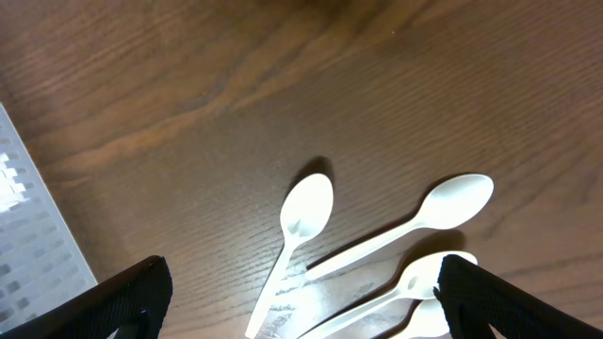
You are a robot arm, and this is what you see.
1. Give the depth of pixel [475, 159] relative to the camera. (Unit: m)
0.239 metres.
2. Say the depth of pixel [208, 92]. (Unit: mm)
247 millimetres.
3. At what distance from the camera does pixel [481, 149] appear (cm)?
23.7 centimetres.
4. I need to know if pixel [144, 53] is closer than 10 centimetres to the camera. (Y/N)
N.
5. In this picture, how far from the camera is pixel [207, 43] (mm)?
240 millimetres.
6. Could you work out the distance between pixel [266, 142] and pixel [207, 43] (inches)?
3.6 inches.
